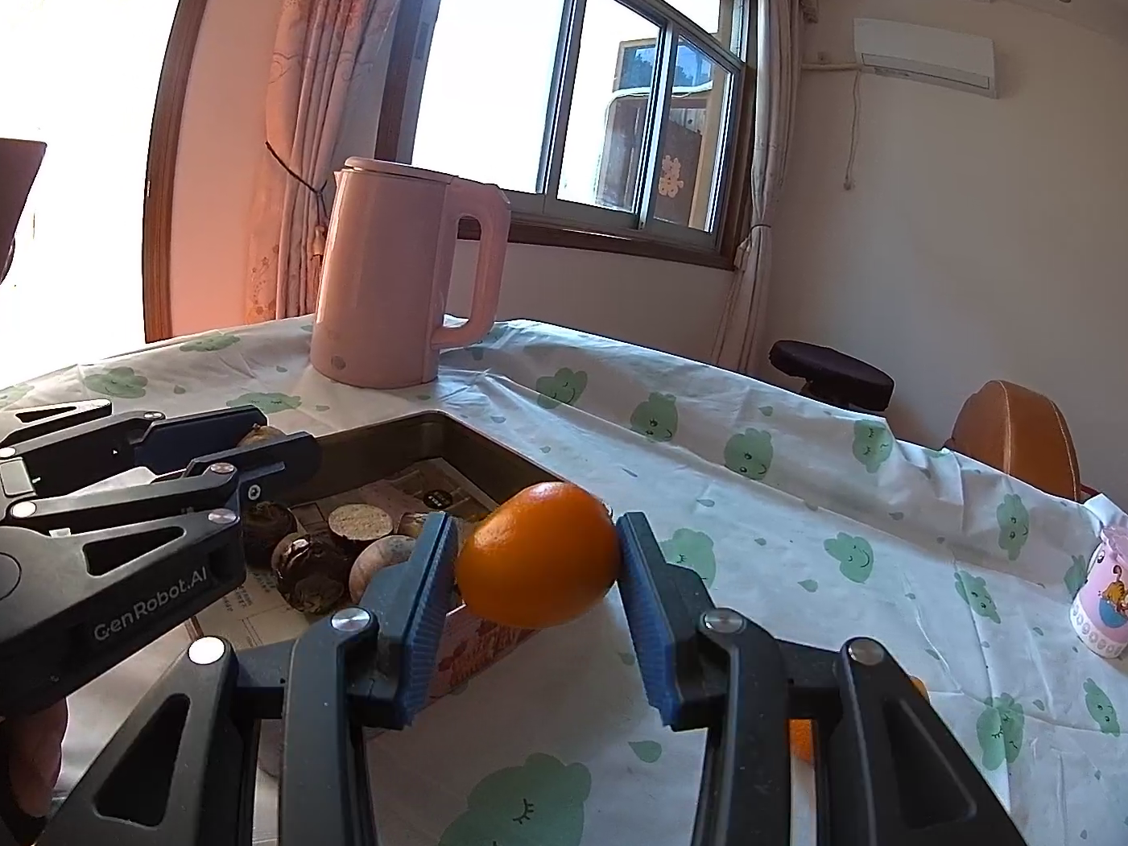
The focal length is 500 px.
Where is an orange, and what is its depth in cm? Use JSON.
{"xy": [541, 556], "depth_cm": 10.2}
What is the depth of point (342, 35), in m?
0.774
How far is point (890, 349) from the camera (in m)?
1.934
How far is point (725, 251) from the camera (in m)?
2.198
